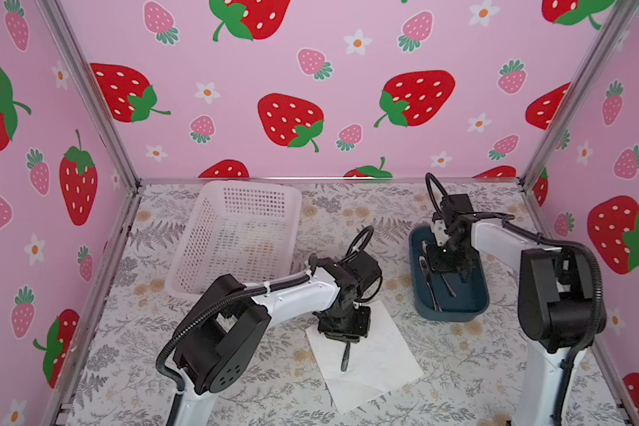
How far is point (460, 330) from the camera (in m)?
0.94
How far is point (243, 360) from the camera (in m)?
0.55
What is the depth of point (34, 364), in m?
0.85
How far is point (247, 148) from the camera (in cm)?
119.5
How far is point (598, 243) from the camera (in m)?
0.97
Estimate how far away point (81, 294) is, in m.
1.03
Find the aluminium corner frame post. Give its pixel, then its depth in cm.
(128, 151), 119.4 cm
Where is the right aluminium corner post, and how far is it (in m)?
(585, 100), 1.036 m
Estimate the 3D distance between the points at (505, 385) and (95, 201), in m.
1.06
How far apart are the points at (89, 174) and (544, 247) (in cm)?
102.2
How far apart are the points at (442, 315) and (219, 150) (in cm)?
74.7
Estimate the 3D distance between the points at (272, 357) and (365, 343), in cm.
20.6
